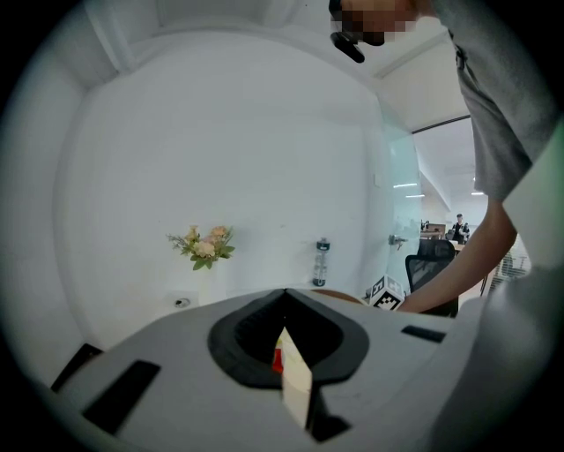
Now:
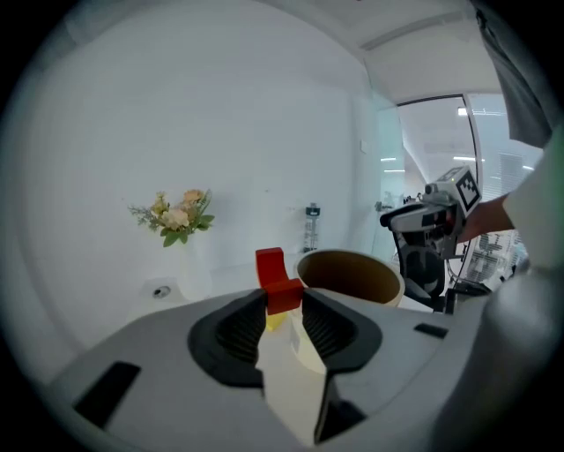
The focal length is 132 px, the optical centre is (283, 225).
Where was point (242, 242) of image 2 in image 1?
[258, 270]
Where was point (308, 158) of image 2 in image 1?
[321, 196]
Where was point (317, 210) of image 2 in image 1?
[327, 245]
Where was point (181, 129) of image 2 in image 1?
[212, 170]
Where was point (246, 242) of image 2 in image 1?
[261, 270]
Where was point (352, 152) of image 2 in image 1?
[365, 187]
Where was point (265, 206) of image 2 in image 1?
[279, 239]
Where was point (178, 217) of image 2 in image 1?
[206, 248]
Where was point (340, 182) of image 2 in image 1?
[352, 217]
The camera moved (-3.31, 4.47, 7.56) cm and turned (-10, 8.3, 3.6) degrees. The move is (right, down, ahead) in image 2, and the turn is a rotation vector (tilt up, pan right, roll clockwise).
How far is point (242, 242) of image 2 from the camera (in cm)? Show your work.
Same point in image 1: (258, 270)
Lens distortion: small
Without the rotation = (258, 270) rotated by (10, -8.3, -3.6) degrees = (241, 249)
Shift in y = 249 - 242 = 7 px, too small to triangulate
Depth by eye: about 54.0 cm
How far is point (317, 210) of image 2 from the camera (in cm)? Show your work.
Same point in image 1: (327, 245)
Lens distortion: small
Without the rotation = (327, 245) rotated by (10, -8.3, -3.6) degrees = (307, 219)
Shift in x = 307 - 317 = -10 px
Pixels from centre = 307 - 283 = 24 px
Depth = (focal length * move right - pixels from centre * move ahead) / shift = (132 * (-3.31) - 24 * 7.56) / (-10) = (-436.92 - 181.44) / (-10) = -618.36 / (-10) = 61.8 cm
